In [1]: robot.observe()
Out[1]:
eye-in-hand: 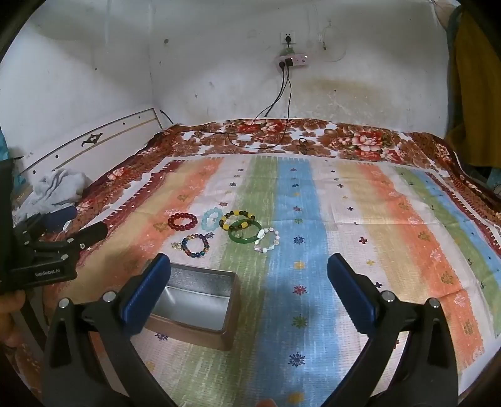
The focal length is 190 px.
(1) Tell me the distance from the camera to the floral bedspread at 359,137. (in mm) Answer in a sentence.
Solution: The scene depth at the floral bedspread at 359,137 is 850 millimeters.
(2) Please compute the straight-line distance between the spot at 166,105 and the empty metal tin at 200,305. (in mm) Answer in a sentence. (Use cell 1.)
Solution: The distance from the spot at 166,105 to the empty metal tin at 200,305 is 1387 millimeters.
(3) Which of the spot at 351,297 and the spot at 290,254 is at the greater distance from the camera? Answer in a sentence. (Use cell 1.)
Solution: Between the spot at 351,297 and the spot at 290,254, the object deeper in the scene is the spot at 290,254.
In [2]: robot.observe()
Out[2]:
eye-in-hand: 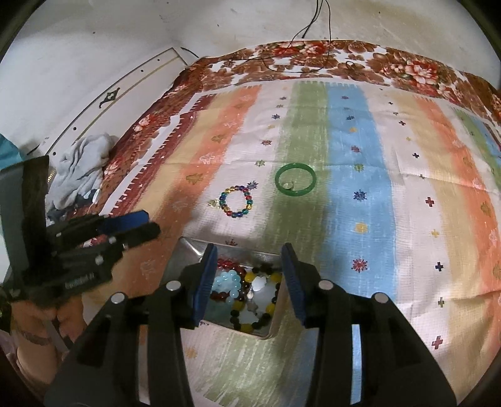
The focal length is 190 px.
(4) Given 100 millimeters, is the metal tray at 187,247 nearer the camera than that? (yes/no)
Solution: no
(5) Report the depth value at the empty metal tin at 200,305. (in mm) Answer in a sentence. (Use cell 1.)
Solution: In camera coordinates, the empty metal tin at 200,305 has a depth of 263 millimeters.
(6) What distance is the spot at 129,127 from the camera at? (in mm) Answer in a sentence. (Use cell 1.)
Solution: The depth of the spot at 129,127 is 964 millimeters.
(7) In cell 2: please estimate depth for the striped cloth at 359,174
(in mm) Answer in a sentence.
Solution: Along the camera's viewing axis, the striped cloth at 359,174 is 300 millimeters out.
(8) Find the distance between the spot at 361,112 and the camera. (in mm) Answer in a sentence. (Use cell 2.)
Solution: The estimated depth of the spot at 361,112 from the camera is 397 millimeters.
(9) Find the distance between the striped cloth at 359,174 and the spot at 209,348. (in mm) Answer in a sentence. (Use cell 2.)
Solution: The distance from the striped cloth at 359,174 to the spot at 209,348 is 363 millimeters.
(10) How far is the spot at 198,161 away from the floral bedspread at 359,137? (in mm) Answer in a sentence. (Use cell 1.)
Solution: The spot at 198,161 and the floral bedspread at 359,137 sit about 815 millimeters from each other.
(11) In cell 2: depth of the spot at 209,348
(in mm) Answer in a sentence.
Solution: In camera coordinates, the spot at 209,348 has a depth of 198 millimeters.
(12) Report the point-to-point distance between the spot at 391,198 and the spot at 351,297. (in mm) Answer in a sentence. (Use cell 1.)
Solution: The distance of the spot at 391,198 from the spot at 351,297 is about 559 millimeters.
